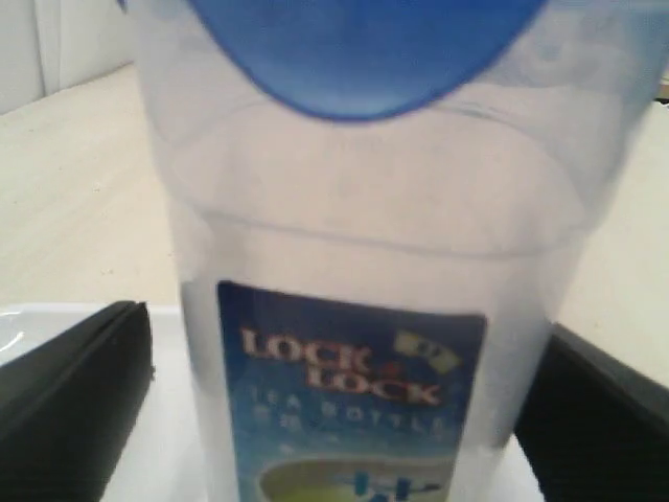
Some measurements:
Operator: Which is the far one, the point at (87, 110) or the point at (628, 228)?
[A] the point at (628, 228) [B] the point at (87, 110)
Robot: [B]
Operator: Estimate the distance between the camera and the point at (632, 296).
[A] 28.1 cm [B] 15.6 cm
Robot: [A]
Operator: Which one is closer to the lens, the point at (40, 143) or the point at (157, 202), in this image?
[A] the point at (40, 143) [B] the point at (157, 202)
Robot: [B]
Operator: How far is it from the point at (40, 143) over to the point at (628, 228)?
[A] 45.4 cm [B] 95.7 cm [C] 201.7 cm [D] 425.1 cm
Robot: [A]
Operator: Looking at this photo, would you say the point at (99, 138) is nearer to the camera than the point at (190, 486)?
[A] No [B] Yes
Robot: [A]
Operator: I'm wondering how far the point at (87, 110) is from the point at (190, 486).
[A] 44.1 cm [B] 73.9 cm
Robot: [A]
